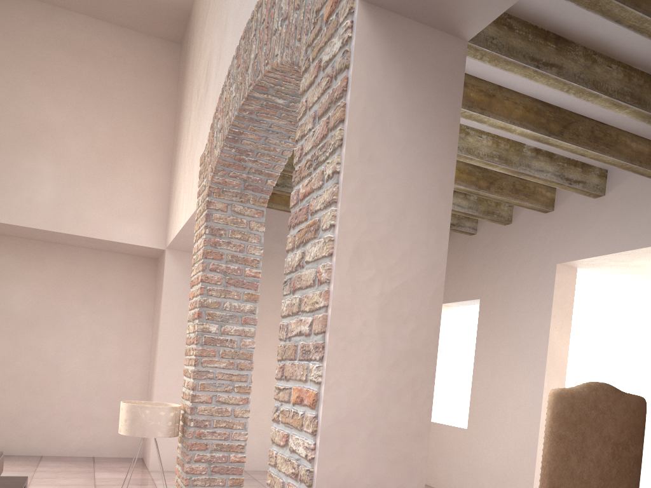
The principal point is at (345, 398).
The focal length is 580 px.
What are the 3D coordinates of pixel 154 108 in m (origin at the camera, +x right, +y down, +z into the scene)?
(-1.88, -2.84, 5.66)

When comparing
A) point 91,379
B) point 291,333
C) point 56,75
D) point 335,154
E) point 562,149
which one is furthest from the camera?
point 91,379

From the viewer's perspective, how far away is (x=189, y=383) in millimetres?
3823

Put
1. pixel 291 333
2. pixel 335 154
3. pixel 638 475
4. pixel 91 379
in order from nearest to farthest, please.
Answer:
pixel 335 154, pixel 291 333, pixel 638 475, pixel 91 379

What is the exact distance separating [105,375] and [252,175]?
3568 millimetres

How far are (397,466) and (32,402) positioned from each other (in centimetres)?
543

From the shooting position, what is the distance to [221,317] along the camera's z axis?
12.4ft

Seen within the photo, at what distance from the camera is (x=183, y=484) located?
380cm

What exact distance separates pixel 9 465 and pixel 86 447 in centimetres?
88

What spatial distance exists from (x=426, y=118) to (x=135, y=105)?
4865 mm

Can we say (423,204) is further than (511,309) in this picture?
No

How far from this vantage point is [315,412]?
1.74 m

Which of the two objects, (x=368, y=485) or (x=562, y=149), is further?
(x=562, y=149)

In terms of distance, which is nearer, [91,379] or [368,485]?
[368,485]

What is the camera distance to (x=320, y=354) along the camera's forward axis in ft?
5.66

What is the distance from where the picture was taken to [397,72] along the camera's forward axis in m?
1.73

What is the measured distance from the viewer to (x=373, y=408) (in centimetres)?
179

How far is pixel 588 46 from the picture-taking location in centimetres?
289

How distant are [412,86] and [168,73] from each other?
4.94m

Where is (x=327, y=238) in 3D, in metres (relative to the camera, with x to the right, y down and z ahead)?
(-0.05, -0.48, 1.72)

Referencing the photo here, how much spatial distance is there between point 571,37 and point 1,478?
155 inches

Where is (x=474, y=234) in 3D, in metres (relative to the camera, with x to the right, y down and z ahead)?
(1.33, -1.68, 5.92)

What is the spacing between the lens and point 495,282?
5.58 m
